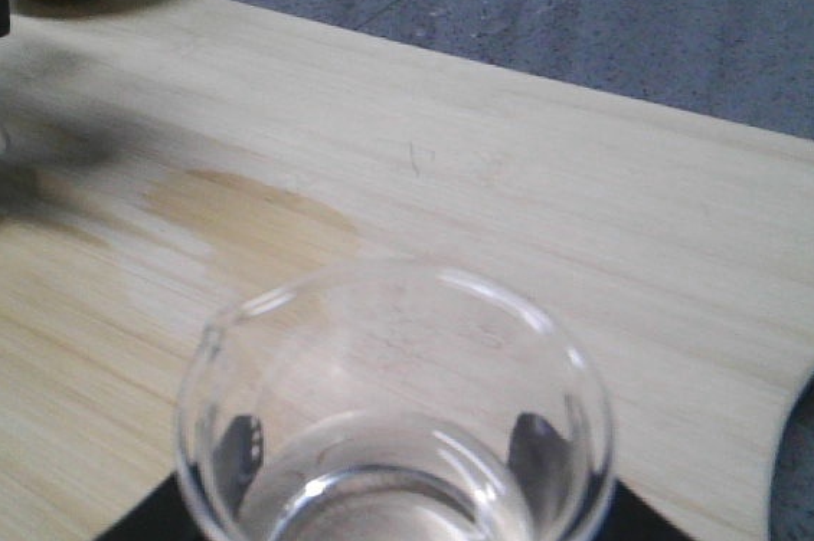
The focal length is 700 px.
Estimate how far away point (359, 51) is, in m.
0.286
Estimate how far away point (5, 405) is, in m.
0.153
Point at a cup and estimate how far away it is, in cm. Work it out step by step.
Pixel: (394, 441)
Edge pixels: (176, 447), (611, 447)
Span in the image = 611 - 176 = 435 px
Physical span ≈ 8.4 cm
Distance from the camera = focal length * physical span / span in the image = 700 * 8.4 / 435 = 13.5 cm
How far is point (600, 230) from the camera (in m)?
0.197
